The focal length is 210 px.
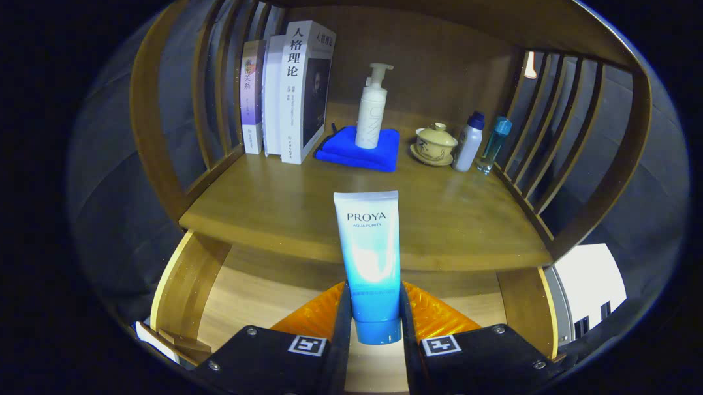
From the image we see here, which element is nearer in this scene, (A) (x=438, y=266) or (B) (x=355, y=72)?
(A) (x=438, y=266)

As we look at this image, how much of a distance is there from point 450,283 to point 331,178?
0.896ft

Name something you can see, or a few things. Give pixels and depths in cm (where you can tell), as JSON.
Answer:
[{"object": "small lidded cup", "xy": [435, 143], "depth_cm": 34.1}, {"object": "thin blue bottle", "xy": [495, 144], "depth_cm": 34.7}, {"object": "blue tube", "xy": [369, 259], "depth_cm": 12.0}, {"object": "wooden cabinet", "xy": [166, 148]}, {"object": "folded blue cloth", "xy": [359, 150], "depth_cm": 35.6}, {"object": "wide bench", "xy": [277, 206], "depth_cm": 26.3}]

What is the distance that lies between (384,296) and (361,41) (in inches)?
18.62

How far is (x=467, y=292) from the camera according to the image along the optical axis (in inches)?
11.03

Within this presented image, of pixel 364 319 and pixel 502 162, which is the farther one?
pixel 502 162

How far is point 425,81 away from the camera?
364 millimetres

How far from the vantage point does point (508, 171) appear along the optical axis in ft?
1.176

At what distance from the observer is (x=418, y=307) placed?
0.323 ft

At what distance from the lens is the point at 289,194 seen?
285 mm

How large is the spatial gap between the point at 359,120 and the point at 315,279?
0.311 metres

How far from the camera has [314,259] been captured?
0.209 m

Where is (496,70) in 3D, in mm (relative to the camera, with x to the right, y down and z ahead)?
(306, -323, 303)

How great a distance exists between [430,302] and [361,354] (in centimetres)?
20.5

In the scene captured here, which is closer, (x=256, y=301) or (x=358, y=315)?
(x=358, y=315)

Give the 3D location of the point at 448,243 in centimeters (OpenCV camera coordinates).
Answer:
(11.4, 6.4, 23.1)

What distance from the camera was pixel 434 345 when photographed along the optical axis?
0.056 meters

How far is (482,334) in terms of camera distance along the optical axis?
0.181ft
